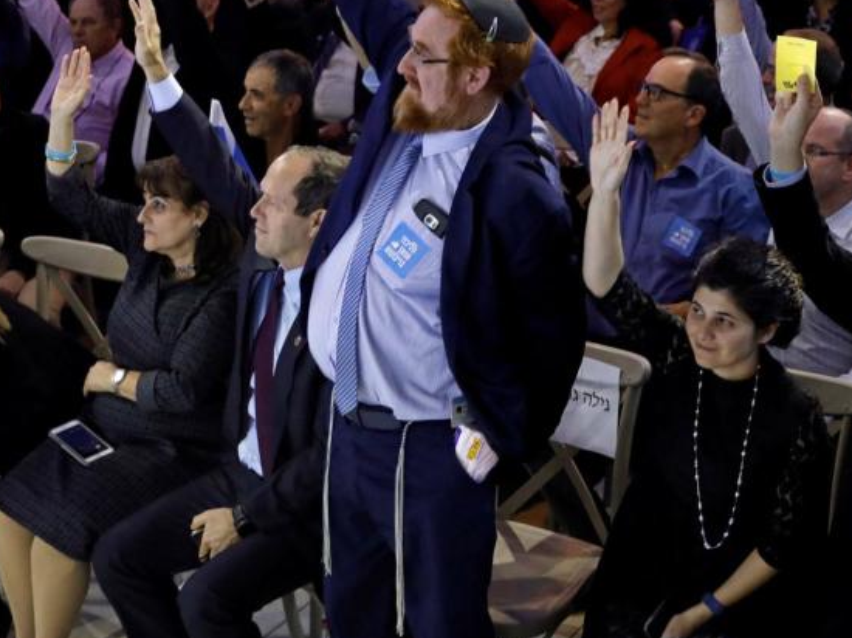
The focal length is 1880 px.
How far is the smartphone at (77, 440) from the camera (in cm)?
393.2
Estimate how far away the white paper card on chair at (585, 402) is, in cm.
363.9
